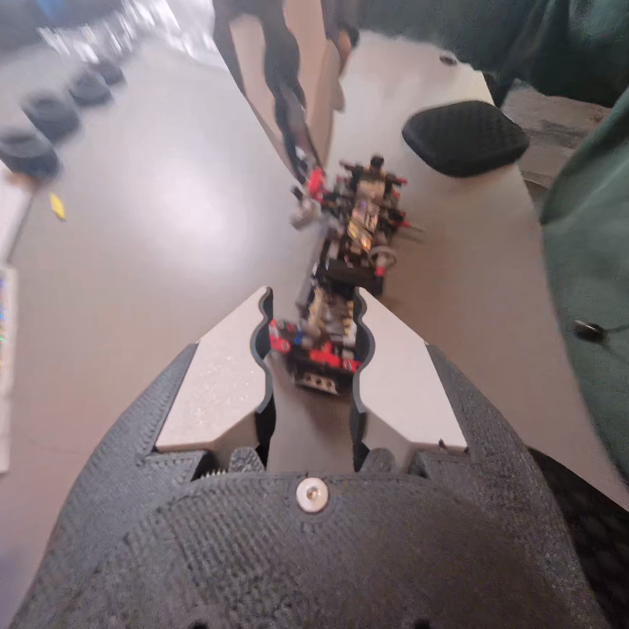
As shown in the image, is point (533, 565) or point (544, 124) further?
point (544, 124)

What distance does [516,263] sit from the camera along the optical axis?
295 mm

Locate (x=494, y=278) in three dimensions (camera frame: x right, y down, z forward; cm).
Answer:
(19.2, -3.9, 28.2)

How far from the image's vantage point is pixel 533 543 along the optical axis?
0.048m

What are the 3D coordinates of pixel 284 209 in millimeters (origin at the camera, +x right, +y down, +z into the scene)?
(-33, -115, 289)

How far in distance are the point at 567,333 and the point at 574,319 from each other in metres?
0.015

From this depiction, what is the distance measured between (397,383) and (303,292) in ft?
0.582

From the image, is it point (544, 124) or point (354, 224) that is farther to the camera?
point (544, 124)

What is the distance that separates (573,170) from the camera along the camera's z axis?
1.014 ft

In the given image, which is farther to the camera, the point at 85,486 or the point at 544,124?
the point at 544,124

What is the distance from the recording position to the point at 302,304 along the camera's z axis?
0.227 meters

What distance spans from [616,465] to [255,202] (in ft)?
1.302

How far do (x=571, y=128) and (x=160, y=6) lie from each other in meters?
2.774

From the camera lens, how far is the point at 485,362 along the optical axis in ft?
0.780

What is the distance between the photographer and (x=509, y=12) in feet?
0.878

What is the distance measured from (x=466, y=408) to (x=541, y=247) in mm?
345

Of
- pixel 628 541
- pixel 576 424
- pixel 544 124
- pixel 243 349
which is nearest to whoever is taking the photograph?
pixel 243 349

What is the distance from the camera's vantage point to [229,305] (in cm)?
23.3

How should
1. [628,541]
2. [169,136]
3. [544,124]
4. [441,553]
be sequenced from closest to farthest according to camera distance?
[441,553] → [628,541] → [169,136] → [544,124]

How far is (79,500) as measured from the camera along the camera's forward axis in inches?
2.06

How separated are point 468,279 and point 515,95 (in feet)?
9.329

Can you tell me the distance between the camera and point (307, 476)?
5.3 centimetres

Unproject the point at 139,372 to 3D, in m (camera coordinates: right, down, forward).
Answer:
(-0.133, 0.044, 0.201)
